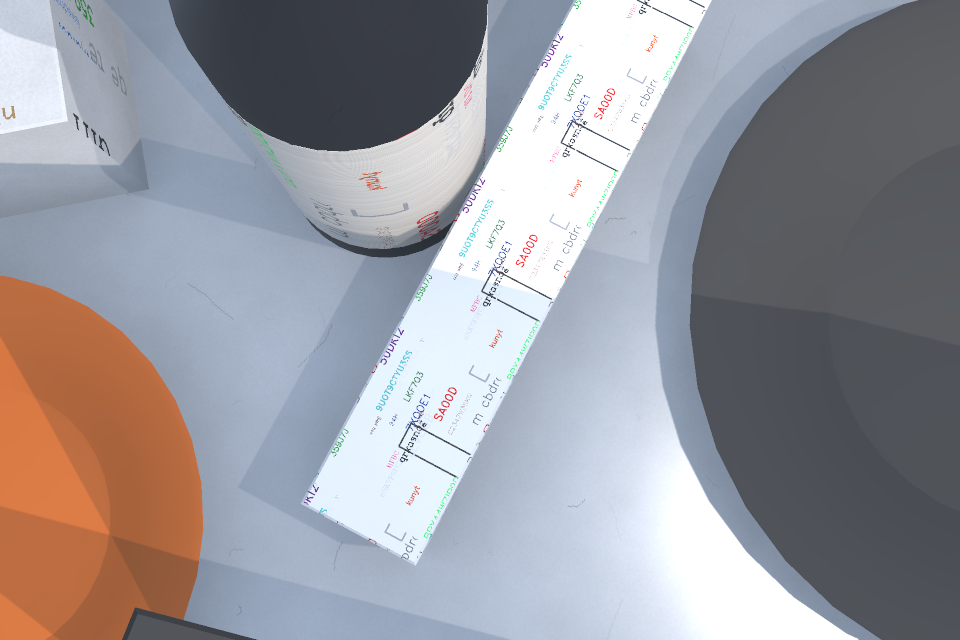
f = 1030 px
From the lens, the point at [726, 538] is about 34 centimetres away.
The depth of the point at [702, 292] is 34 centimetres.
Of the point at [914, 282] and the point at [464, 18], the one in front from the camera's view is the point at [464, 18].
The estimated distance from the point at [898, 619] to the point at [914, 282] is 11 centimetres.
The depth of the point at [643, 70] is 32 centimetres.
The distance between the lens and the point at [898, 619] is 32 centimetres.
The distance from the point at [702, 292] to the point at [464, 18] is 15 centimetres.
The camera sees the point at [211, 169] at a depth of 36 centimetres.
